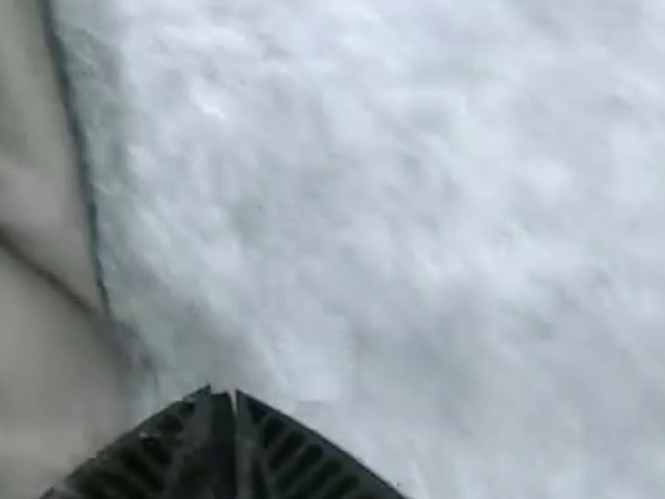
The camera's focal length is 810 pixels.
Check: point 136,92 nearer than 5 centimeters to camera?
no
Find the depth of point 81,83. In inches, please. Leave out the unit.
5.3
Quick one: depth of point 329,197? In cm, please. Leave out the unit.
14.3
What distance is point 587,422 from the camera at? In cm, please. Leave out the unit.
16.4
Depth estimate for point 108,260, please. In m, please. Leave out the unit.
0.151
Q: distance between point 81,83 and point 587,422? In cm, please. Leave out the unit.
11.6
